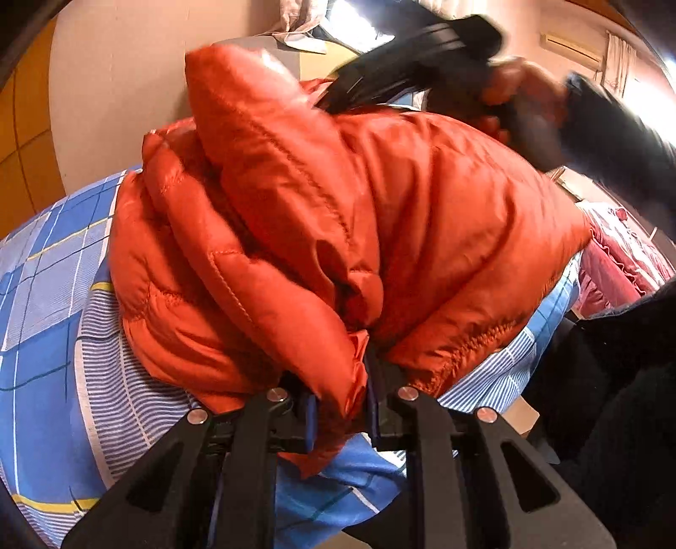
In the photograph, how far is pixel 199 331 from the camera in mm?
93

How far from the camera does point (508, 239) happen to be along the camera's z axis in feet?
0.250

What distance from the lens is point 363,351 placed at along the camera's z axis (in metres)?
0.092

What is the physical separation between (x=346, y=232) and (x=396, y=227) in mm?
20

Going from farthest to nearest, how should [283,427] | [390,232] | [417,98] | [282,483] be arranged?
[417,98] > [282,483] > [390,232] > [283,427]

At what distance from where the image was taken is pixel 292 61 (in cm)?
81.0

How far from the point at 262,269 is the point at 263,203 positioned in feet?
0.067

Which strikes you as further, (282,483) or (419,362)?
(282,483)

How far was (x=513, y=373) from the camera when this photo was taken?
18.9 centimetres

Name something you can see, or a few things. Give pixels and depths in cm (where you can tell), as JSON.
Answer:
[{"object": "bed", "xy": [51, 262]}, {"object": "orange jacket", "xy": [338, 220], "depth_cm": 7.8}]

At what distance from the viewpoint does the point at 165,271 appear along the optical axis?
0.302ft

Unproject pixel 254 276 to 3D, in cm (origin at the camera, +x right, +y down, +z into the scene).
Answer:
(-2.5, -0.2, 7.7)

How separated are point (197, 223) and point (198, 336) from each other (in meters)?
0.045

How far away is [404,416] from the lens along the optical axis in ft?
0.232

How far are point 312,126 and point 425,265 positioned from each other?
59 mm

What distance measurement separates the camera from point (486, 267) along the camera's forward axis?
80 mm

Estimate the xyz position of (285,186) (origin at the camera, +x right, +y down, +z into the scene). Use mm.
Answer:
(-15, -29, 72)

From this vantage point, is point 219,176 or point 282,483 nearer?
point 219,176
